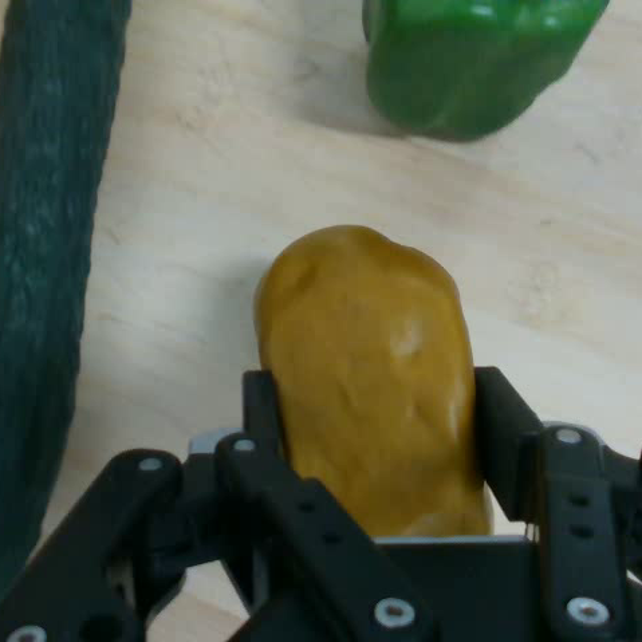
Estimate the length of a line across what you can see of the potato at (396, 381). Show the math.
Actual span ~ 4.4 cm
Edge pixels: (279, 394), (474, 373)
Span in pixels = sqrt((474 - 279)**2 + (394 - 373)**2) = 196 px
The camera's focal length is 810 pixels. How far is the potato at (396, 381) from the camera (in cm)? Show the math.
Distance = focal length * actual span / span in pixels = 810 * 4.4 / 196 = 18.2 cm
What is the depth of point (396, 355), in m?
0.18
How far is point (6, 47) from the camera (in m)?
0.26
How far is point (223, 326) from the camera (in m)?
0.27
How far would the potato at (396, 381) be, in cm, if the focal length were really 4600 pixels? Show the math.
Distance = focal length * actual span / span in pixels = 4600 * 4.4 / 196 = 103.3 cm
